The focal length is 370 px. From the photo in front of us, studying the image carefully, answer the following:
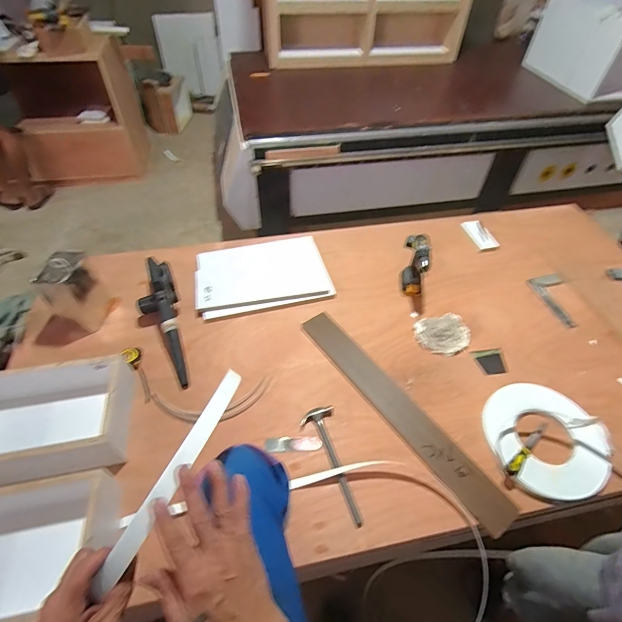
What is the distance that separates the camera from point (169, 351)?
1.173m

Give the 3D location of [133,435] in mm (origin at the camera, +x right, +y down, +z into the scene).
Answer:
(-521, 365, 1073)

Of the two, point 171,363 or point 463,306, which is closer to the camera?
point 171,363

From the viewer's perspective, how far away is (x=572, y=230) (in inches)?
66.10

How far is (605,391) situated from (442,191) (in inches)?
54.27

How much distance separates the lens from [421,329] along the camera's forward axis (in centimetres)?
127.9

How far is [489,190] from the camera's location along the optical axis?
2.203 metres

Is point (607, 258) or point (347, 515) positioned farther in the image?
point (607, 258)

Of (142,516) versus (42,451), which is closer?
(142,516)

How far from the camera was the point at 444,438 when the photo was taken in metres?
1.019

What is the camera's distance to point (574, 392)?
3.824 ft

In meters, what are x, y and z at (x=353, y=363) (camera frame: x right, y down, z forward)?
(0.138, 0.171, 1.191)

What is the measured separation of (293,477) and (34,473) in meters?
0.611

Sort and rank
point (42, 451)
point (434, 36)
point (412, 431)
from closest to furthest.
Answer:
point (42, 451) → point (412, 431) → point (434, 36)

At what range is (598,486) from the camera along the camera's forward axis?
3.117 feet

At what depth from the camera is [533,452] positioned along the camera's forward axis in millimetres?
1026

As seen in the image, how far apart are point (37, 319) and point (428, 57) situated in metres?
2.441

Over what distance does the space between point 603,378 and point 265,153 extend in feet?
5.224

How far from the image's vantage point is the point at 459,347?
4.062 feet

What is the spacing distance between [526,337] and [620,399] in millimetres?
312

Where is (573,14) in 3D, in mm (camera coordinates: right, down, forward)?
(1399, -1580, 1952)

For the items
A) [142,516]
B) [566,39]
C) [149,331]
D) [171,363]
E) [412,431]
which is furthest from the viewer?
[566,39]

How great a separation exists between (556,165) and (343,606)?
236.7cm
